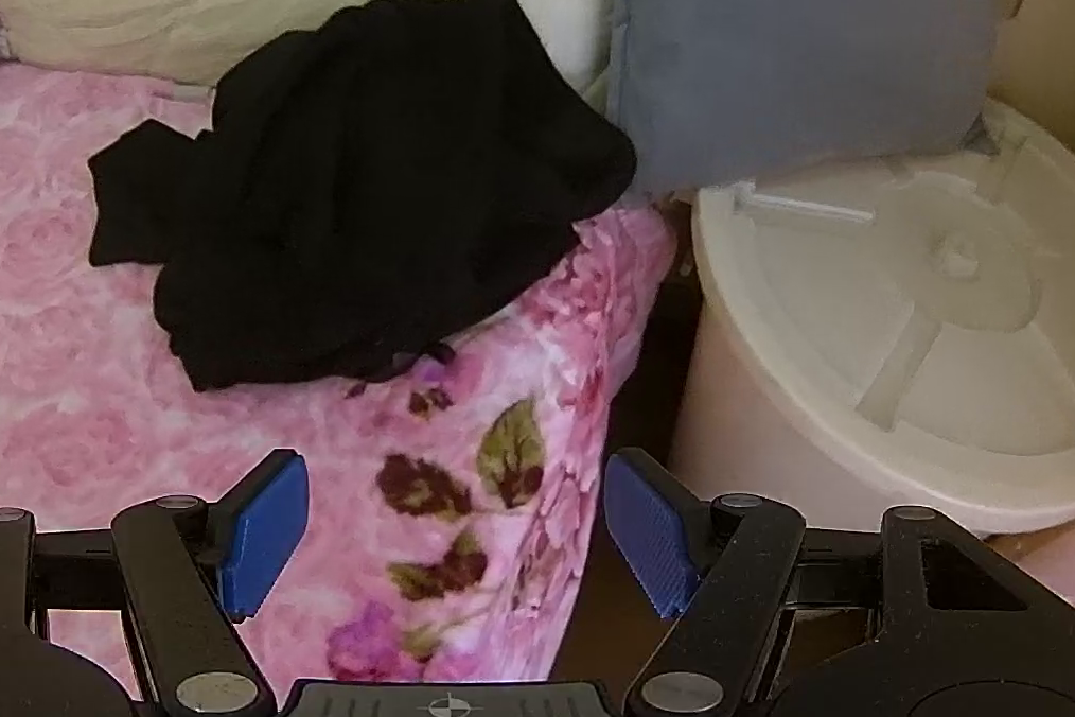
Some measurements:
Where should a robot be, left or right of the white bin lid, to push it away from the side edge of the picture it's nearest?
1. left
2. right
Answer: 2
Starting from the middle of the photo, should the arm slide left or right to touch the white bin lid?
1. right
2. left
Answer: 1
